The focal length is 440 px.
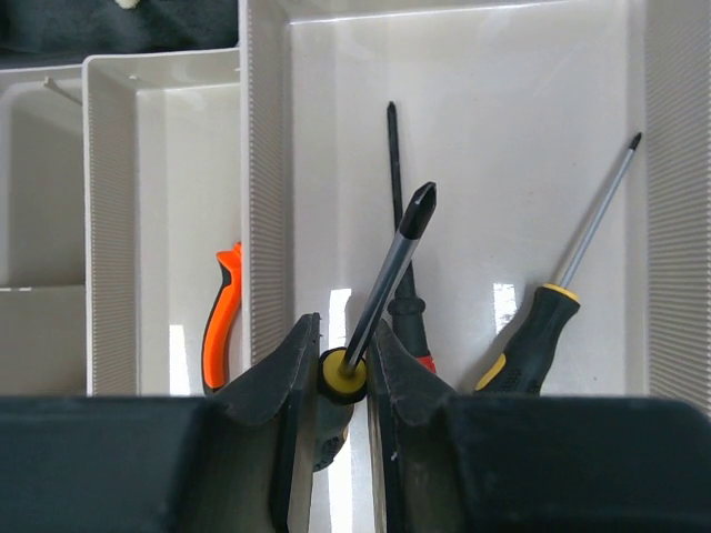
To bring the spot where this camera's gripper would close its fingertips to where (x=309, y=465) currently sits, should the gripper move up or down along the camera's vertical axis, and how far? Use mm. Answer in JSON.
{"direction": "down", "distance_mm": 26}

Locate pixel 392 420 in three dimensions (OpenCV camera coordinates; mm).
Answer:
(6, 21, 60)

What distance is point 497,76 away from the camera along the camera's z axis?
189 mm

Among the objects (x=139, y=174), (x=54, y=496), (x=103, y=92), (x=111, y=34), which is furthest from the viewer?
(x=111, y=34)

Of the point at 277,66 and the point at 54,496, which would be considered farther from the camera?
the point at 277,66

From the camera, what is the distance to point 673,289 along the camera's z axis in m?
0.163

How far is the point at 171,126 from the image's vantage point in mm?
281

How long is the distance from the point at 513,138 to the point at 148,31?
27.0 centimetres

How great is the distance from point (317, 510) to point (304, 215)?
13.5 centimetres

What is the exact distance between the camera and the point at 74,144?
398 mm

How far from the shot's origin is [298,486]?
0.256 feet

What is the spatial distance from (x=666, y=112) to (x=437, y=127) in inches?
3.46

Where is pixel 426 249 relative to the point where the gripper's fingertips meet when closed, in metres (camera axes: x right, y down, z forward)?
(0.036, -0.028, 0.044)

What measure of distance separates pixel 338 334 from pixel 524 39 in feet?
0.501

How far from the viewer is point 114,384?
0.265 metres

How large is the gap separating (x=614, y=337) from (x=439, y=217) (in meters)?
0.089

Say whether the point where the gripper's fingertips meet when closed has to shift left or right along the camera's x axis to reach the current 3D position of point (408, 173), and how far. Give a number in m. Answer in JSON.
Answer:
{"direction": "right", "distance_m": 0.028}

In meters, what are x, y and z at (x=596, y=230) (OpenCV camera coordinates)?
(0.104, -0.017, 0.183)

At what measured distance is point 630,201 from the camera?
181 millimetres

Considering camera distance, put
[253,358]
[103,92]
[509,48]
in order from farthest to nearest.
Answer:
[103,92], [509,48], [253,358]

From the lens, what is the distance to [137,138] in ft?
0.927

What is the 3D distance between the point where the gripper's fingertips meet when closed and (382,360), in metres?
0.051

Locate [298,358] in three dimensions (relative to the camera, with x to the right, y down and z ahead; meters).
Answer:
(-0.012, 0.020, 0.101)

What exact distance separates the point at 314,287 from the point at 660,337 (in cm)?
14.2

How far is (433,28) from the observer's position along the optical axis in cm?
19.1

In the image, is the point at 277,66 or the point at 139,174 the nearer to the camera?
the point at 277,66

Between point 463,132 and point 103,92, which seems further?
point 103,92
